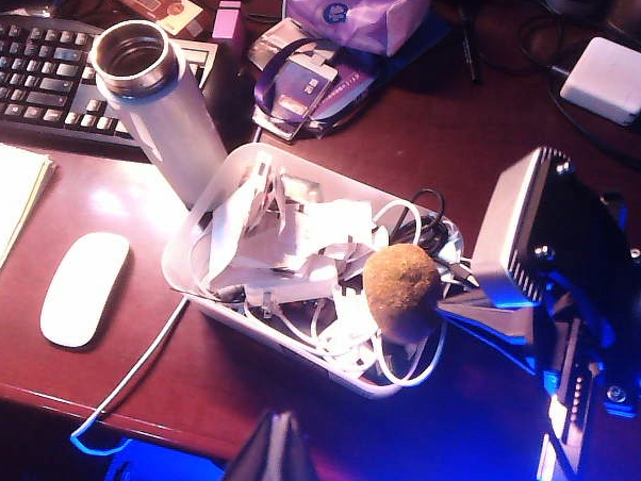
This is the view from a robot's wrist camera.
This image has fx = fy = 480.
left/right shift for the white mouse ... 23 centimeters left
forward gap from fingertips along the approach axis to the white mouse ... 33 centimeters
